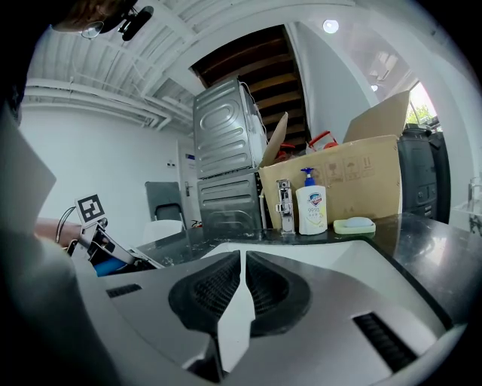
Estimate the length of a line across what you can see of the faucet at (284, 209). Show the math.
Physical size ≈ 17.5 cm
Endpoints: (282, 179), (286, 233)
Size in the image = sqrt((286 - 282)^2 + (233 - 179)^2) = 54 px
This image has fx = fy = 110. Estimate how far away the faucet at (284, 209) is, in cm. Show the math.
Distance from the camera = focal length * physical size / size in the image = 110 * 17.5 / 54 = 35.6 cm
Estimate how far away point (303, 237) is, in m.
0.306
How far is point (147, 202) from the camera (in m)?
1.653
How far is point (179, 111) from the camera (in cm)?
169.6
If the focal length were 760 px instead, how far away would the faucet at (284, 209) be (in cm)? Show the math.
Distance from the camera = focal length * physical size / size in the image = 760 * 17.5 / 54 = 246.3 cm
